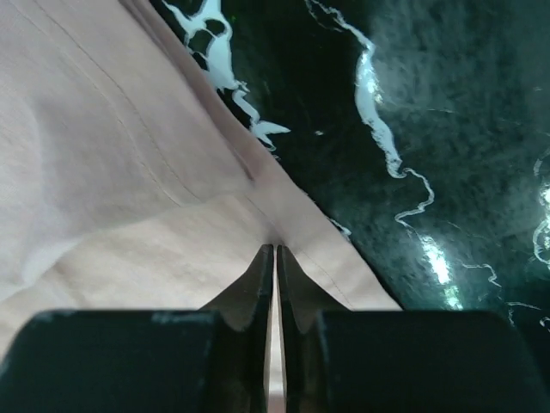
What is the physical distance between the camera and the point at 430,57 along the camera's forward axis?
103 millimetres

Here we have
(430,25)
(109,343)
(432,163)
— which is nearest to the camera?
(109,343)

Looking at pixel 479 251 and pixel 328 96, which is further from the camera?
pixel 479 251

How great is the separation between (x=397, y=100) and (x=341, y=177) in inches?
1.35

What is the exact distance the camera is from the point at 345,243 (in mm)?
152

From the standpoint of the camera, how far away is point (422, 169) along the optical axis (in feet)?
0.415

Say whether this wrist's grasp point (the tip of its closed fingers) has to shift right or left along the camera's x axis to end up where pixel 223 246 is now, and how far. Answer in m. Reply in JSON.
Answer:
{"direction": "left", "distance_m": 0.024}

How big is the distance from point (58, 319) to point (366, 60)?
105mm

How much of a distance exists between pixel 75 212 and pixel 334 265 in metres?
0.113

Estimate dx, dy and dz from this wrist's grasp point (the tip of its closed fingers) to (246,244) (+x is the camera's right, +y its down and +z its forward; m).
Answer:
(-0.013, -0.003, 0.006)

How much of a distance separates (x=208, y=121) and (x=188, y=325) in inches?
3.68

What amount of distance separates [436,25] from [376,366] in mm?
103

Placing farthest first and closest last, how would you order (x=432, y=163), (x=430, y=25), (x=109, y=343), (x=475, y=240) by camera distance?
(x=475, y=240) > (x=432, y=163) > (x=430, y=25) > (x=109, y=343)

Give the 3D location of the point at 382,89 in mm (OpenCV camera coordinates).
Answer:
(34, -40, 110)

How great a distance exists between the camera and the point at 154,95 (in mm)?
110

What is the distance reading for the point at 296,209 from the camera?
0.142 metres

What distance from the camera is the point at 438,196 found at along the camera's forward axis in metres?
0.134

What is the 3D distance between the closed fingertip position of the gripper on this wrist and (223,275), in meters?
0.035

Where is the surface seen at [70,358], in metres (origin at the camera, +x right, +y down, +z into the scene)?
(-0.020, 0.014, 0.031)

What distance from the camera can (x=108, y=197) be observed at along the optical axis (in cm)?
12.9

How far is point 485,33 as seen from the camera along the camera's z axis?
0.323 ft

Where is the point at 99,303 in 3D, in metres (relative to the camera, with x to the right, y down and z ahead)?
(-0.099, 0.051, 0.184)

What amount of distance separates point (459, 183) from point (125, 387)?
0.436 ft

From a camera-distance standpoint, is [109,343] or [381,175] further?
[381,175]

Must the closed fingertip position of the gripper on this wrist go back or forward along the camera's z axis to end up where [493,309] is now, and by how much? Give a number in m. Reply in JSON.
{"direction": "forward", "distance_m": 0.024}

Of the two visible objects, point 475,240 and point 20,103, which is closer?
point 20,103

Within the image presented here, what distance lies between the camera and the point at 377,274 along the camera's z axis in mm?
163
